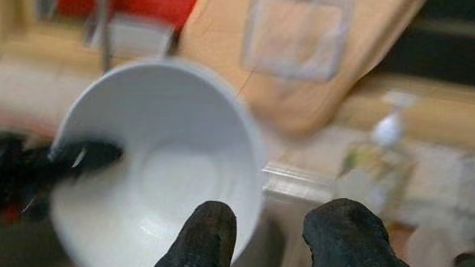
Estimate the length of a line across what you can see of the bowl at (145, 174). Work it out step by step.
Physical span: about 17.1 cm
Edges: (52, 208), (258, 134)
Span in the image = sqrt((258 - 52)^2 + (208 - 134)^2) = 219 px
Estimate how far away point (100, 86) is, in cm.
27.7
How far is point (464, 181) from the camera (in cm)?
50.0
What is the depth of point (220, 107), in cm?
27.9
